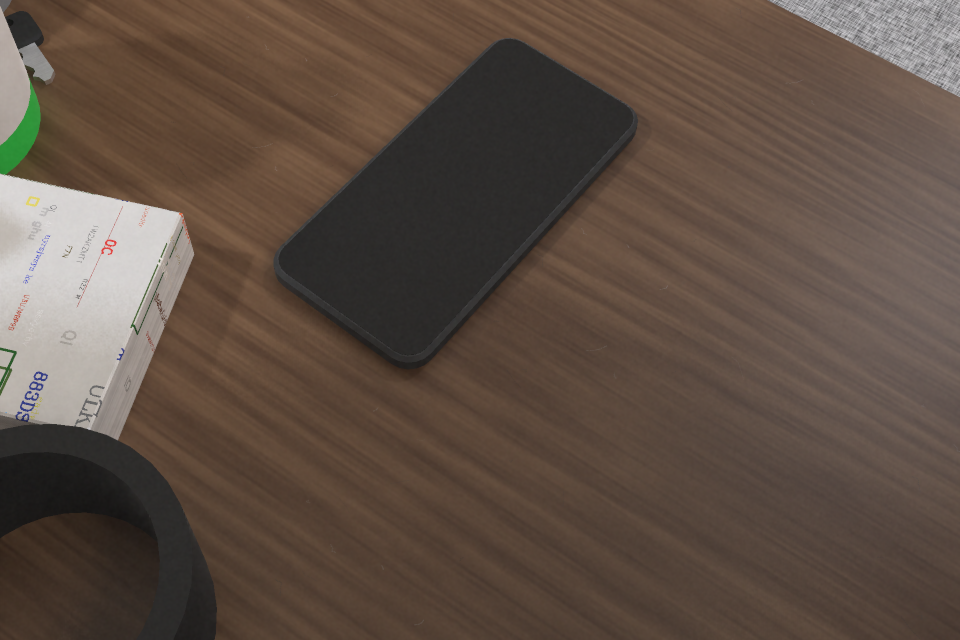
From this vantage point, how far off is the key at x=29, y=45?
Somewhere near 50.6 centimeters.
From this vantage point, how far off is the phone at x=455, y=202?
Somewhere near 46.9 centimeters.
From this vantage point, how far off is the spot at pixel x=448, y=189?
Somewhere near 47.2 centimeters.
